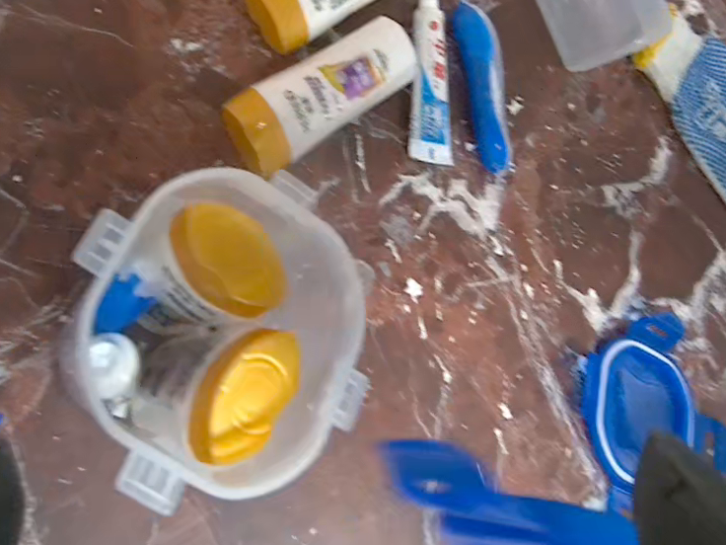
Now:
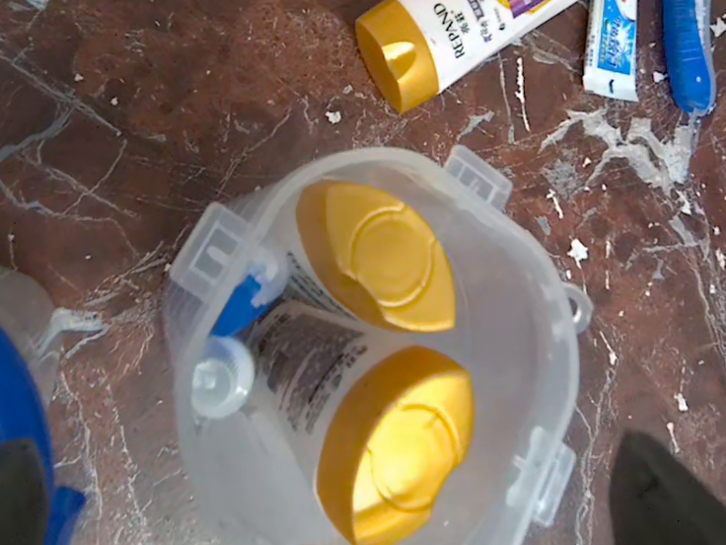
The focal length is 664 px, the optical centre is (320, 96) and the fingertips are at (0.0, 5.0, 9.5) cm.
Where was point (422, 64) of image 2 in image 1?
[275, 137]
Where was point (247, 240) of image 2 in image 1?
[128, 233]
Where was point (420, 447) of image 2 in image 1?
[261, 389]
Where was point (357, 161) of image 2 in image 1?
[205, 179]
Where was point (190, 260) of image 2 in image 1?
[87, 248]
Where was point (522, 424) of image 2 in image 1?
[330, 364]
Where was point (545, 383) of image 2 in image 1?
[345, 334]
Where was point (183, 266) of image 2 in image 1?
[82, 253]
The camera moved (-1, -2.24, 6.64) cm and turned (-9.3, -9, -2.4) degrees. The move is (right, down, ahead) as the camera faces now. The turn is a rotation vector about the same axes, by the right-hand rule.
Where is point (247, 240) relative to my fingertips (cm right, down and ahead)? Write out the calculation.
In image 1: (128, 233)
Lens distortion: small
With the camera's turn undone = (128, 233) rotated by (9.3, 9, 2.4) degrees = (237, 115)
Shift in y = 115 − 240 = -125 px
Pixels from centre = 115 − 96 = 19 px
Depth = (focal length × move down − pixels from centre × move ahead) / shift = (664 × (-2.24) − 19 × 6.64) / (-125) = (-1487.36 − 126.16) / (-125) = -1613.52 / (-125) = 12.9 cm
Right of the camera ≈ -1.4 cm
Down from the camera ≈ 2.6 cm
From the fingertips = (right, down, depth) − fingertips = (-1.4, 2.6, 12.9) − (0.0, 5.0, 9.5) = (-1.4, -2.4, 3.4) cm
Between the fingers? no
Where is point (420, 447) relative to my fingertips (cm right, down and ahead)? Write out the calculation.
In image 1: (261, 389)
Lens distortion: small
With the camera's turn undone = (261, 389) rotated by (9.3, 9, 2.4) degrees = (357, 267)
Shift in y = 267 − 447 = -180 px
Pixels from centre = 267 − 96 = 171 px
Depth = (focal length × move down − pixels from centre × move ahead) / shift = (664 × (-2.24) − 171 × 6.64) / (-180) = (-1487.36 − 1135.44) / (-180) = -2622.8 / (-180) = 14.6 cm
Right of the camera ≈ 2.2 cm
Down from the camera ≈ 7.2 cm
From the fingertips = (right, down, depth) − fingertips = (2.2, 7.2, 14.6) − (0.0, 5.0, 9.5) = (2.2, 2.2, 5.1) cm
Between the fingers? no
